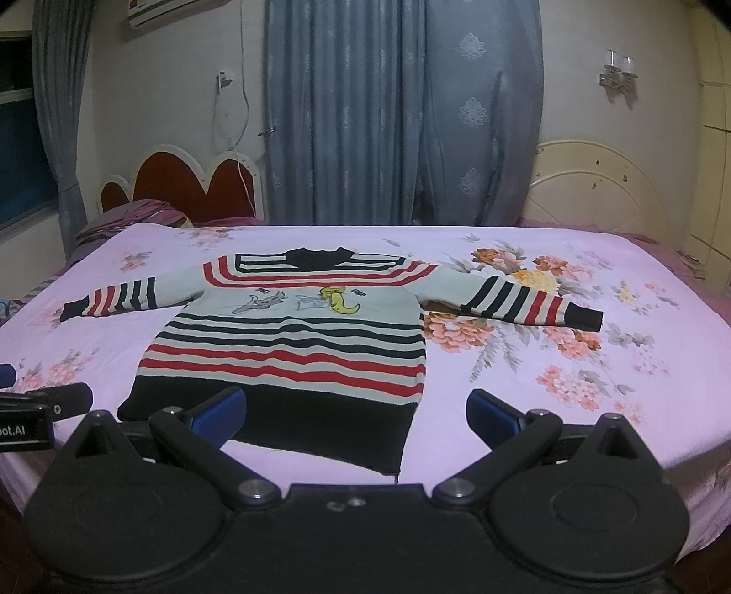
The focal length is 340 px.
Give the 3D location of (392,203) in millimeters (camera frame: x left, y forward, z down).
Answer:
(-205, 1922, -620)

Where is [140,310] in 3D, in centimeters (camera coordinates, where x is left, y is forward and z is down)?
(44.4, 59.7, 0.2)

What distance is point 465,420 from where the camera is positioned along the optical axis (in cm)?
36.4

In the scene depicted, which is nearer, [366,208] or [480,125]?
[480,125]

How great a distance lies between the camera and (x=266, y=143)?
181.8 centimetres

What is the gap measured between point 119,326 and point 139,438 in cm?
61.1

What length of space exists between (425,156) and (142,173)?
190.6 cm

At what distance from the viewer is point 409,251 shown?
81.2 centimetres

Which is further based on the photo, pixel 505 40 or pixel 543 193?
pixel 543 193

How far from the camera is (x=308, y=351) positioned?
47.5cm

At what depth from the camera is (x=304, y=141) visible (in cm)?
175.7

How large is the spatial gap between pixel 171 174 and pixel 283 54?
107.6 cm

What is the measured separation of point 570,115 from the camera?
5.159 ft

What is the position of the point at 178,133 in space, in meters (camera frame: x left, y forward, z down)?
(1.191, 1.818, -1.176)

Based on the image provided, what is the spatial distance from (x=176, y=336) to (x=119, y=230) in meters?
1.430

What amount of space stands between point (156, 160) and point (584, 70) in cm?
293.8

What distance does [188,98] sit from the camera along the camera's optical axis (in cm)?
171.4

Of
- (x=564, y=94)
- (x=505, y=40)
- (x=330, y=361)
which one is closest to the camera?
(x=330, y=361)

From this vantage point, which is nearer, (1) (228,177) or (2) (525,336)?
(2) (525,336)

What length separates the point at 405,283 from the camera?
2.171 ft

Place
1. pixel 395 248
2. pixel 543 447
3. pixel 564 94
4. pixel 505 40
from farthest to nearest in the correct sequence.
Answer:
pixel 564 94 → pixel 505 40 → pixel 395 248 → pixel 543 447

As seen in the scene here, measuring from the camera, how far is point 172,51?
1538 millimetres

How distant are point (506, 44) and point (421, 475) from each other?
1963 mm
